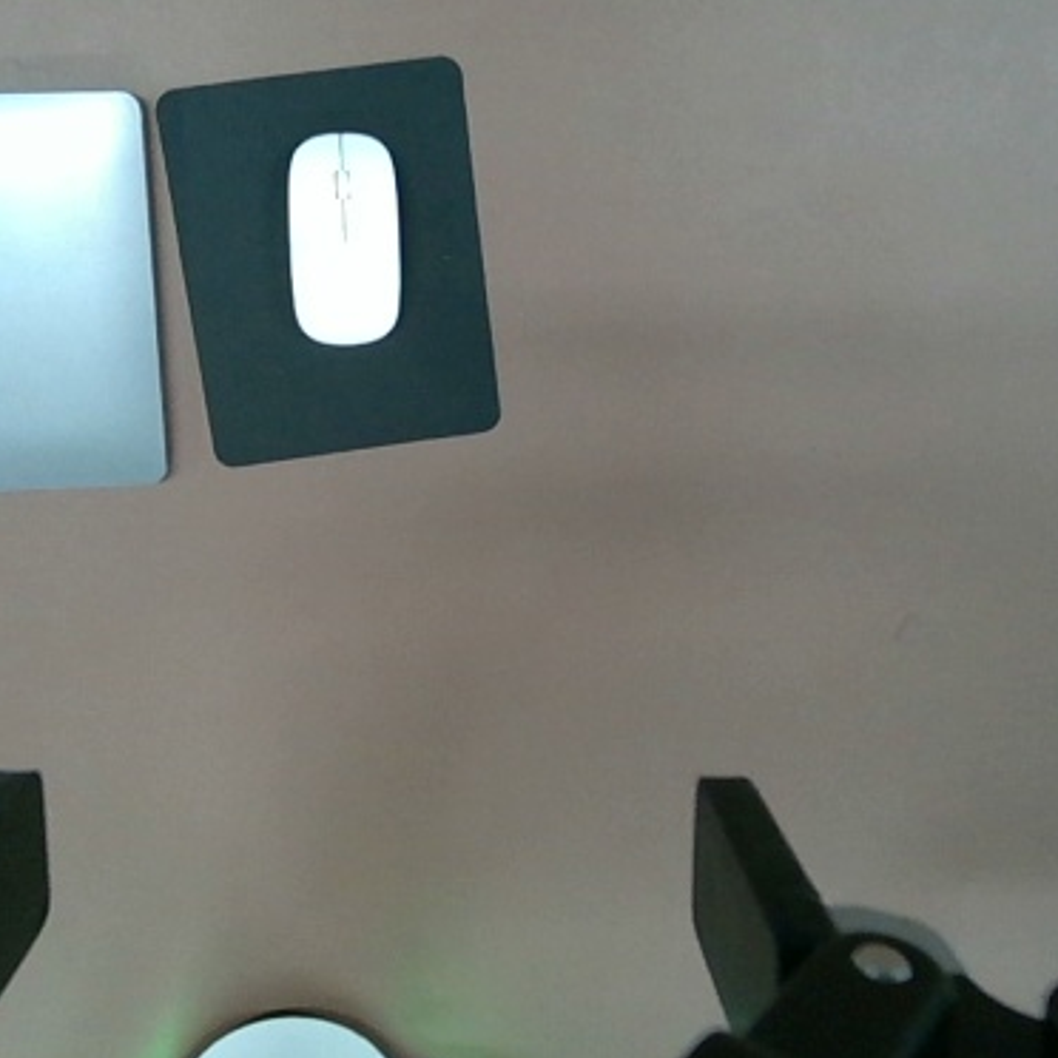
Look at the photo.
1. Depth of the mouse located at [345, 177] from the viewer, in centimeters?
About 58.0 centimeters.
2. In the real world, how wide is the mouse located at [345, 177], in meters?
0.057 meters, roughly.
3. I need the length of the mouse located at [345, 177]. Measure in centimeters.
Maybe 11.2 centimeters.
